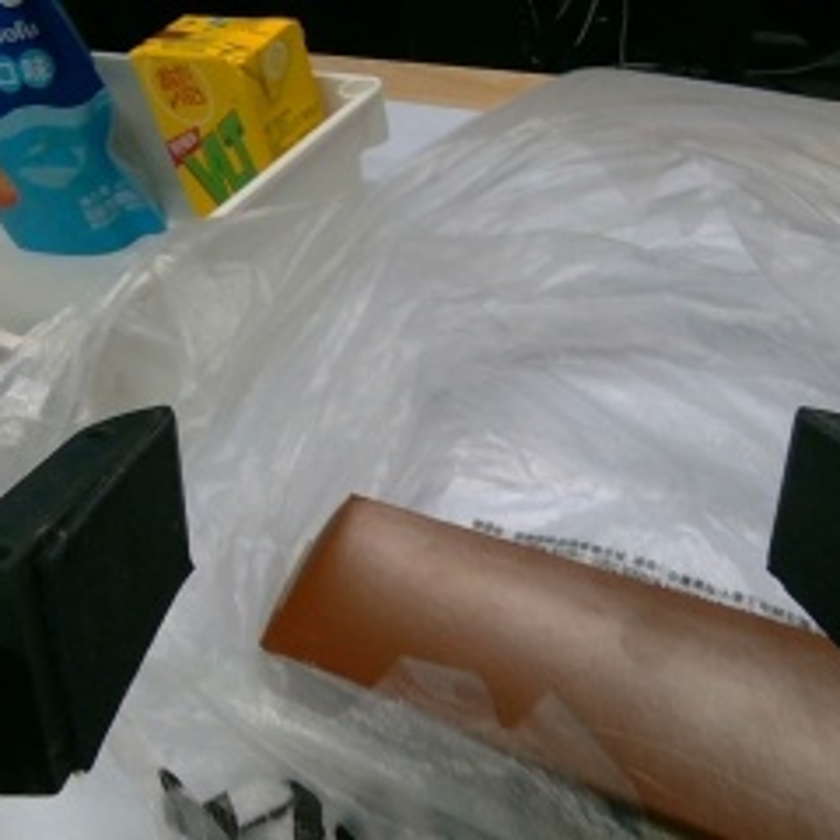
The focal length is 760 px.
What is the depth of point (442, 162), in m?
0.235
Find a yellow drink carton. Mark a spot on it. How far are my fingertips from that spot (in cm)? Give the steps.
Where the fingertips would meet: pixel (472, 464), depth ≈ 11.2 cm
Yellow drink carton: pixel (225, 75), depth ≈ 29.9 cm
Forward = object depth − fingertip depth = 29.9 − 11.2 = 18.7 cm
Right of the fingertips ≈ -8.2 cm
Down from the fingertips ≈ -14.2 cm
Distance = √(forward² + right² + down²) = √(18.7² + (-8.2)² + (-14.2)²) = 24.9 cm
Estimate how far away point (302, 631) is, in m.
0.177
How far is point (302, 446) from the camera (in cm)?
22.5
